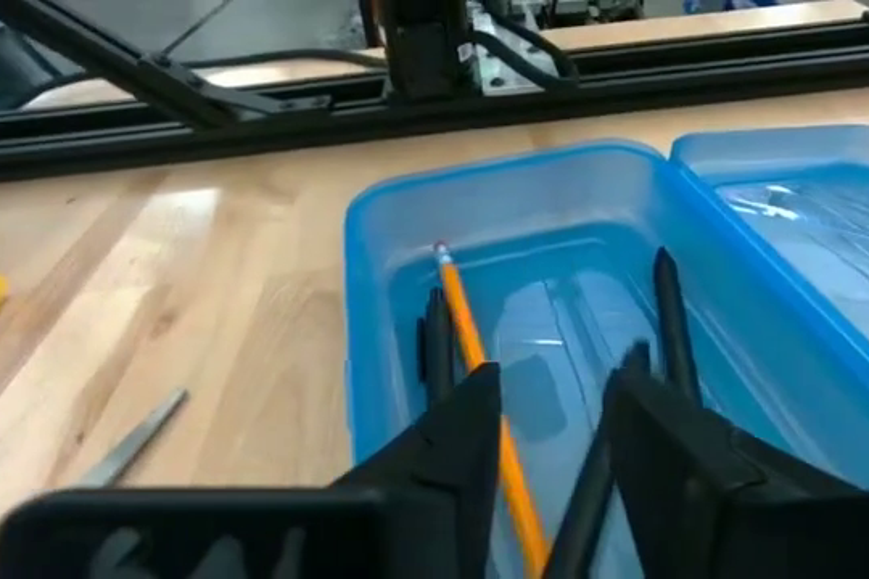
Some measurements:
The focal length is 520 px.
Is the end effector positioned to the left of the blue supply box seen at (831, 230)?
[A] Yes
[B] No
A

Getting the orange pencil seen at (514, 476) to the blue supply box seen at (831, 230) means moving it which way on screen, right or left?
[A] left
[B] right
B

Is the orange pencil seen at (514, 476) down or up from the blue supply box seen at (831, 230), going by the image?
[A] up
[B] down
B

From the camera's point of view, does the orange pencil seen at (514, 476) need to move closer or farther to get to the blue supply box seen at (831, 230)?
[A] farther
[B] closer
A

